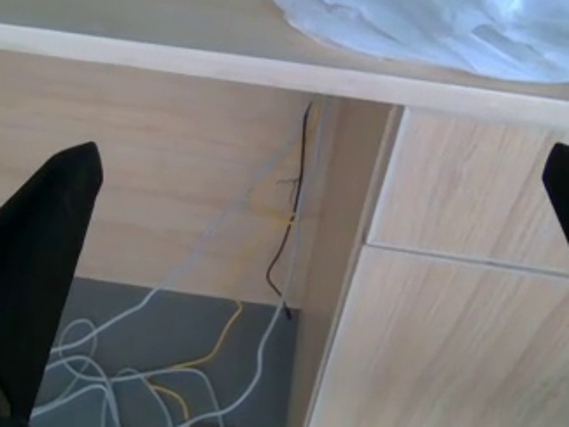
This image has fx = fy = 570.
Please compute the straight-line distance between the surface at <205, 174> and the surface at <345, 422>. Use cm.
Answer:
I get 54.6 centimeters.
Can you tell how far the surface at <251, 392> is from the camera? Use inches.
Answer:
It's roughly 46.7 inches from the lens.
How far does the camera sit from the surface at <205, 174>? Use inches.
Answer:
About 41.6 inches from the camera.
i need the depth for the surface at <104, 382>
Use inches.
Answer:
About 46.6 inches.
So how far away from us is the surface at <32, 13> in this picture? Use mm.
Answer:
Somewhere near 344 millimeters.
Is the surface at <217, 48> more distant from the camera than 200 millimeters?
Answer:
yes
